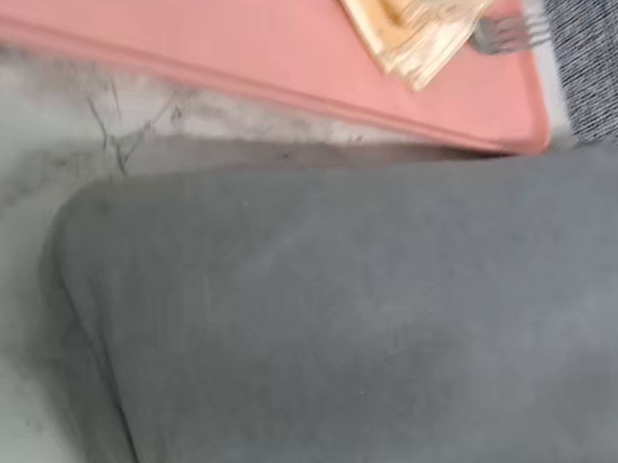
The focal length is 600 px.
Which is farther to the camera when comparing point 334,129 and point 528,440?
point 334,129

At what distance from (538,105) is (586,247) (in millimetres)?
118

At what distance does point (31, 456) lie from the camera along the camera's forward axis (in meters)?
0.172

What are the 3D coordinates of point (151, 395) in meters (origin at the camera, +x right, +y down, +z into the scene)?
(-0.043, 0.044, 0.168)

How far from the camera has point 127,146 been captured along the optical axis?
0.724 feet

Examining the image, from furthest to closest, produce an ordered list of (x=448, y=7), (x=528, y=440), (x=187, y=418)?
1. (x=448, y=7)
2. (x=528, y=440)
3. (x=187, y=418)

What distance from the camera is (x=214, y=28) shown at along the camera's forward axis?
259 millimetres

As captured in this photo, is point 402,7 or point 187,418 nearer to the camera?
point 187,418

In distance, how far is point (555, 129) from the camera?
0.434 m

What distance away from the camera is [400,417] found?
209 millimetres

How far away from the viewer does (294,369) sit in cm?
19.3

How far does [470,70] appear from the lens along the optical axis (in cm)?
37.3

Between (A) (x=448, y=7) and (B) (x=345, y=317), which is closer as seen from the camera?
(B) (x=345, y=317)

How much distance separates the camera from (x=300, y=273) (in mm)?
206

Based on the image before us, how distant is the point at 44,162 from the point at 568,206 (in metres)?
0.265

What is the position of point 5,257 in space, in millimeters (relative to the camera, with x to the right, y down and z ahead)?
(-90, 8, 186)

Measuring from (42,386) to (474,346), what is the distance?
159 mm

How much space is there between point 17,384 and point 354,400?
104mm

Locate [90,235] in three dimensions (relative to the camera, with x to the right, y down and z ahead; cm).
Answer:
(-6.1, 0.2, 17.3)

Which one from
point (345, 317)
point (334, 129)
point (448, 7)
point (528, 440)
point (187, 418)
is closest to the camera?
point (187, 418)

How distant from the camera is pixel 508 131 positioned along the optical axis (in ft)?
1.265

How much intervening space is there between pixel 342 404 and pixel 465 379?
61 mm

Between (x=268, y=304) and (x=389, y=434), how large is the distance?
6.1 centimetres
